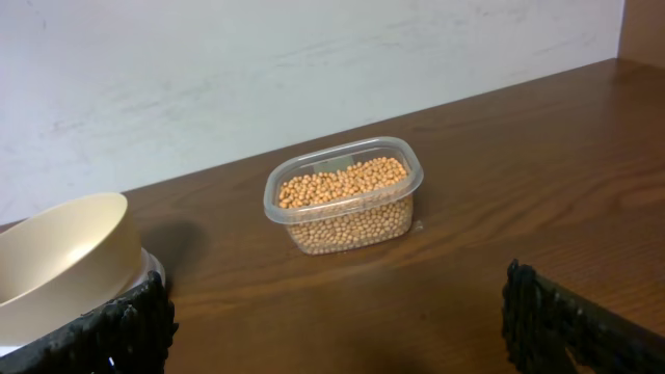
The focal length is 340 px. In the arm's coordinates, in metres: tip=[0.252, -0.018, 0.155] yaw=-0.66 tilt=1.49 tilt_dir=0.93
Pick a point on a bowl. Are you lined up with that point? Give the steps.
Bowl: at (70, 249)
Going straight down, the gripper lands: below the image
Error right in the image ≈ -0.335 m
Error up in the image ≈ 0.231 m
Image right, in the arm's axes = (cos(yaw), sin(yaw)) = (cos(-0.66), sin(-0.66)) = (0.790, -0.613)
Image up, in the arm's axes = (-sin(yaw), cos(yaw)) = (0.613, 0.790)
Move = error right × image right + error up × image up = -0.335 × (0.790, -0.613) + 0.231 × (0.613, 0.790) = (-0.123, 0.388) m
New position = tip + move = (0.252, -0.018) + (-0.123, 0.388) = (0.129, 0.370) m
Length of the move = √((-0.123)² + 0.388²) = 0.407 m
Lined up (within 0.02 m)? 0.407 ≥ 0.02, so no
